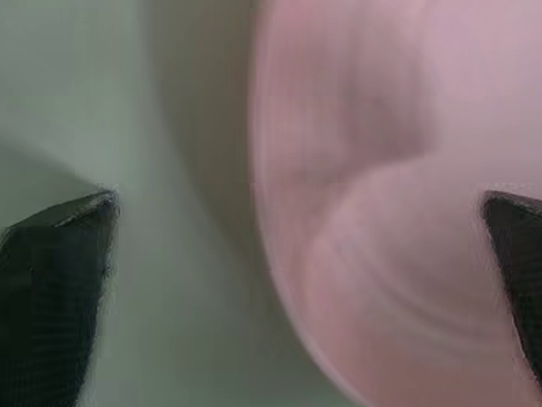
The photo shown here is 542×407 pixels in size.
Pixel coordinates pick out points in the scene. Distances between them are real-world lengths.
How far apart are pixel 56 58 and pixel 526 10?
85mm

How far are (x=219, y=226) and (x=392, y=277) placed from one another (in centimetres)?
4.4

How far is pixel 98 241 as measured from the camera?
0.09 meters

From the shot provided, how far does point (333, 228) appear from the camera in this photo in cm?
11.2

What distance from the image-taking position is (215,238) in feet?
0.34

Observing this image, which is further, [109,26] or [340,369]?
[340,369]

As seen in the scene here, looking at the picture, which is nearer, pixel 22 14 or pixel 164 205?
pixel 22 14

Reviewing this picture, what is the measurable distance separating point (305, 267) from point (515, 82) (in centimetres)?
5.6

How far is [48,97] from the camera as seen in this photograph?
8.5 cm

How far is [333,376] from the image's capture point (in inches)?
4.61

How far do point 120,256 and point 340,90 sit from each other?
51 mm

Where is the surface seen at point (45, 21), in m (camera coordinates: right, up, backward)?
(-0.034, 0.028, -0.079)

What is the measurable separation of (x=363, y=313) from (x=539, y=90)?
6.0 cm

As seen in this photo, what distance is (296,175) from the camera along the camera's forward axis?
0.10 metres

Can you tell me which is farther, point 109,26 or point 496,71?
point 496,71

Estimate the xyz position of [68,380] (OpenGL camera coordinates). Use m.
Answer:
(-0.029, -0.026, -0.079)

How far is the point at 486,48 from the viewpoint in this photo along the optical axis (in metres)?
0.10

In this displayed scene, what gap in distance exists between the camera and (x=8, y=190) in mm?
90

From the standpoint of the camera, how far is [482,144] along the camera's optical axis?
4.45 inches

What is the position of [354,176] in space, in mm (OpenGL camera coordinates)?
(16, 5, -107)
